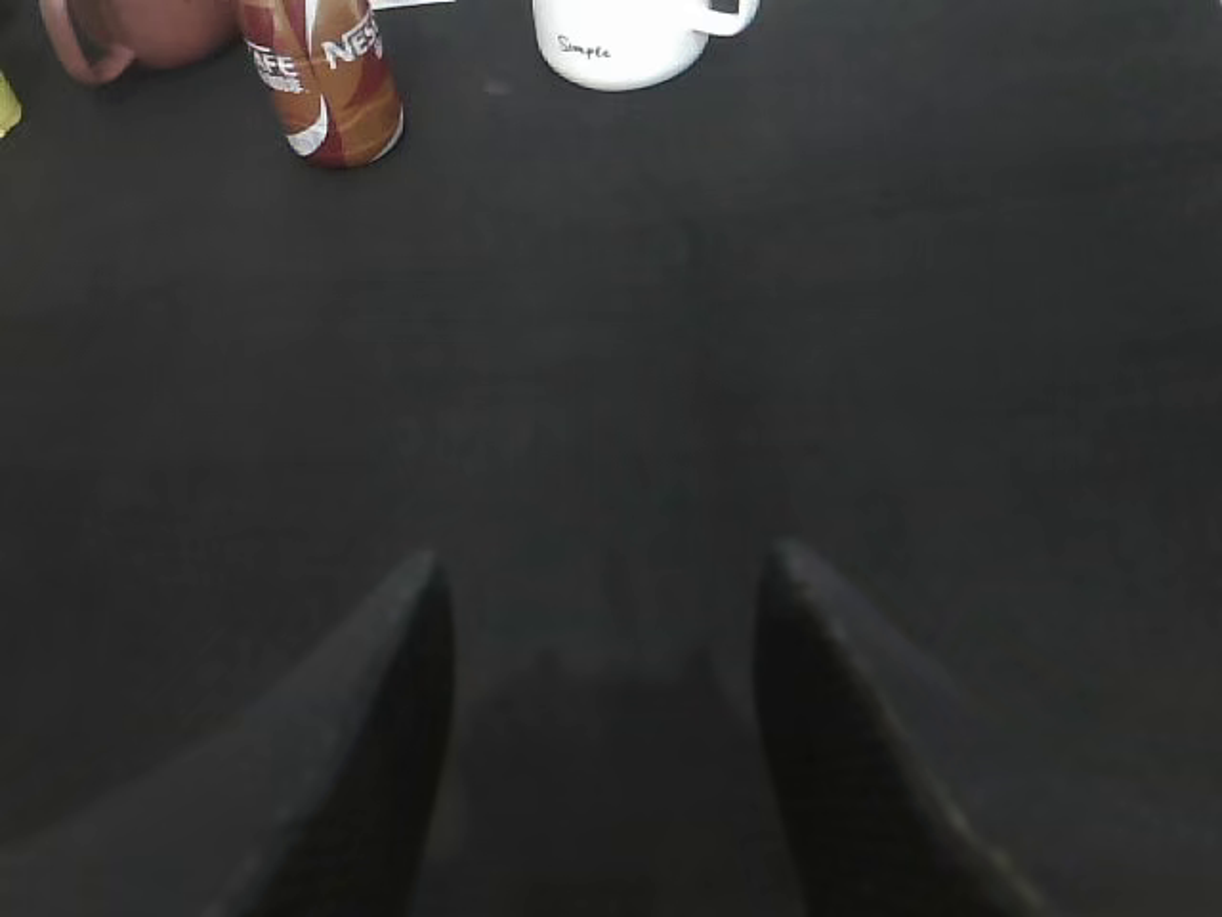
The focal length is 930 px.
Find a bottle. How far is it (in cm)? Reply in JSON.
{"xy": [316, 48], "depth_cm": 37.6}
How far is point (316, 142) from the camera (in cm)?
40.6
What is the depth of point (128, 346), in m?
0.363
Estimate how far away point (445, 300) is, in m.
0.362
